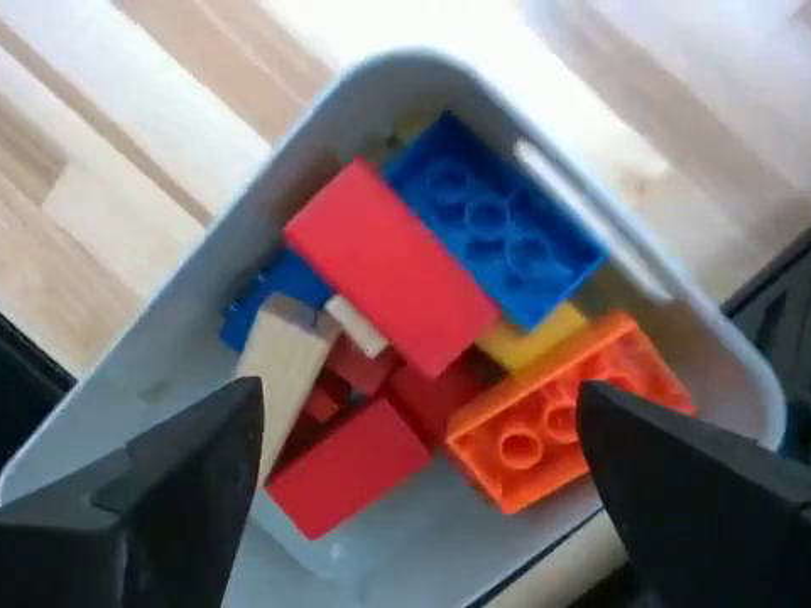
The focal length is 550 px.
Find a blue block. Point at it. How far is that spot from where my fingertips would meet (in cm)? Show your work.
Where the fingertips would meet: pixel (429, 400), depth ≈ 10.9 cm
Blue block: pixel (514, 238), depth ≈ 15.6 cm
Forward = object depth - fingertip depth = 15.6 - 10.9 = 4.7 cm
Right of the fingertips ≈ 2.9 cm
Down from the fingertips ≈ -3.8 cm
Total distance = √(forward² + right² + down²) = √(4.7² + 2.9² + (-3.8)²) = 6.7 cm
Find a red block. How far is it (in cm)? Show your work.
Pixel: (357, 233)
Opposite edges: (317, 193), (465, 349)
Apparent span = √((465 - 317)² + (349 - 193)²) = 215 px
True span ≈ 5.8 cm
Distance from the camera = focal length · true span / apparent span = 550 · 5.8 / 215 = 14.8 cm
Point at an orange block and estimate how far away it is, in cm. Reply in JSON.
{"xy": [511, 436], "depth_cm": 16.8}
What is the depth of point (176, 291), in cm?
15.6
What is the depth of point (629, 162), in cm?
19.7
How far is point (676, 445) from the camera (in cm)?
7.7
